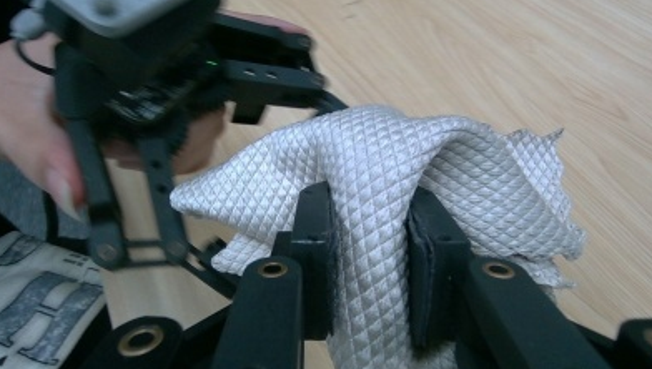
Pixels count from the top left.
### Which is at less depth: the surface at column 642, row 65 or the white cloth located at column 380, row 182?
The white cloth located at column 380, row 182.

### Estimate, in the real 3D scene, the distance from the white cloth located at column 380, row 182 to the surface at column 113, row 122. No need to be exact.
About 11 cm.

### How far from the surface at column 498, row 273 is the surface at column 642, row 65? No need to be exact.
About 37 cm.

